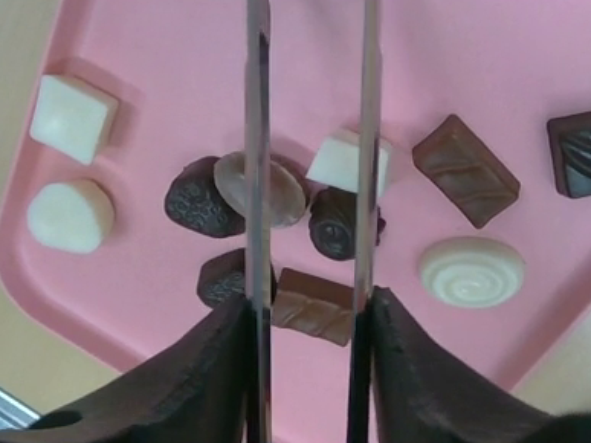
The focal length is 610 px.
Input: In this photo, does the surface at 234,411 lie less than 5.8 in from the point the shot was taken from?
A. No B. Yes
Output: B
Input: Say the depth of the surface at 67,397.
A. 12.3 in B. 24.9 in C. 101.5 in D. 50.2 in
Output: A
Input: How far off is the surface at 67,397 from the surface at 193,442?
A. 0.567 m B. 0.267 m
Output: B
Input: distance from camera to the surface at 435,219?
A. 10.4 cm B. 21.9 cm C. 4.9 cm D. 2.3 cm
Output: B
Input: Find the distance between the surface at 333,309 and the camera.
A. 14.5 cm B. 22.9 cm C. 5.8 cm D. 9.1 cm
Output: B
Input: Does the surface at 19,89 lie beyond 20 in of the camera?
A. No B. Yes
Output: A
